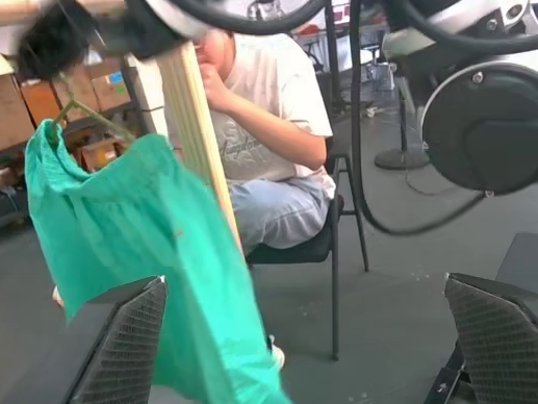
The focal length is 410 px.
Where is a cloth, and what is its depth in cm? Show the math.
Pixel: (281, 213)
Opposite edges: (278, 182), (287, 247)
Size in pixels = sqrt((287 - 278)^2 + (247 - 182)^2) = 66 px
True size: about 16.9 cm
Distance from the camera = focal length * true size / size in pixels = 410 * 16.9 / 66 = 105.0 cm
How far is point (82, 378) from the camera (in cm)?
6.3
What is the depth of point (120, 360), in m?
0.075
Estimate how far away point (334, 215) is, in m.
1.123
